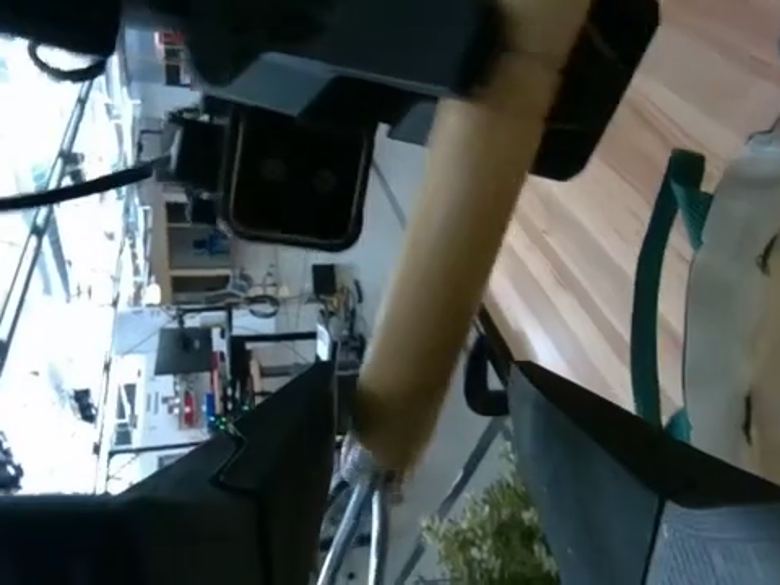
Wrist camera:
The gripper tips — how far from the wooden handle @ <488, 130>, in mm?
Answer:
53 mm
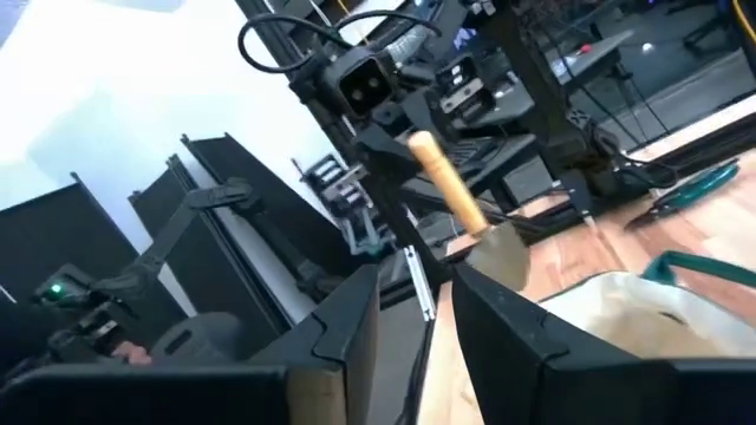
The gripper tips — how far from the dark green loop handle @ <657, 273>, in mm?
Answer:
283 mm
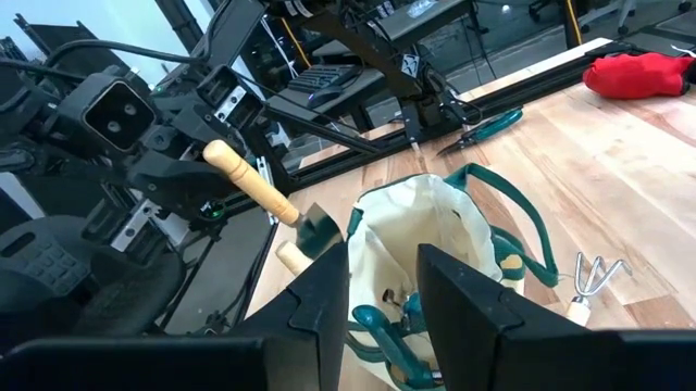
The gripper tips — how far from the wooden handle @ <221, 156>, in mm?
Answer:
168 mm
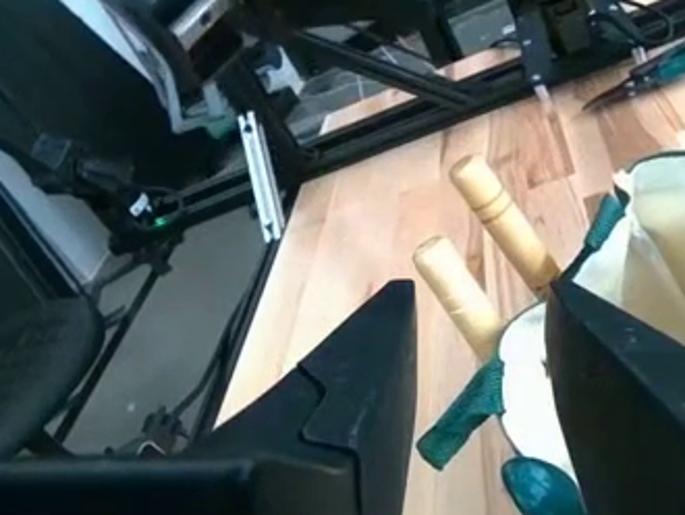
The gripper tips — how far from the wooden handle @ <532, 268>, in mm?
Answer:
195 mm
